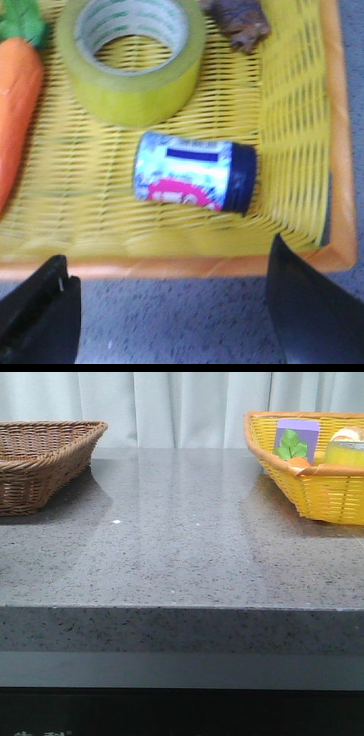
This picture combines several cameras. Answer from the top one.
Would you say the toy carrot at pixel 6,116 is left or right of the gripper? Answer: For the toy carrot at pixel 6,116, it's left.
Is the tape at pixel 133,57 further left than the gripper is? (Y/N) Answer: Y
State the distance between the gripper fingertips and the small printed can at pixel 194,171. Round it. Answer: The gap is 13cm.
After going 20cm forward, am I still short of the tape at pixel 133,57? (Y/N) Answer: Y
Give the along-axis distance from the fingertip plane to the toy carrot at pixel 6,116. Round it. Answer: 18cm more.
